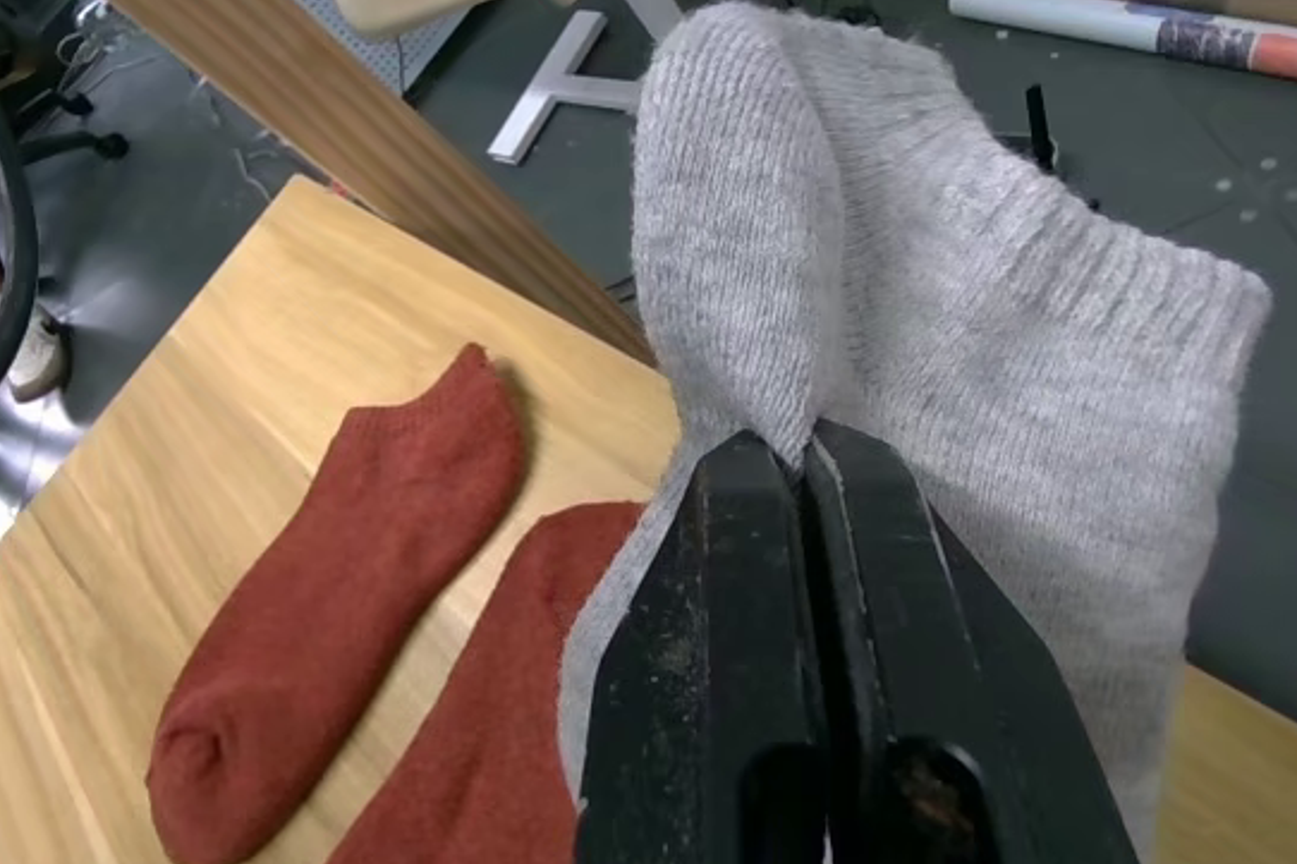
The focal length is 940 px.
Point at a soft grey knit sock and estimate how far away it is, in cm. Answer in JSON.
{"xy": [853, 262], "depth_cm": 11.6}
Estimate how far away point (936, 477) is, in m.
0.110
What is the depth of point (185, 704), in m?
0.315
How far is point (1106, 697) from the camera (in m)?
0.103
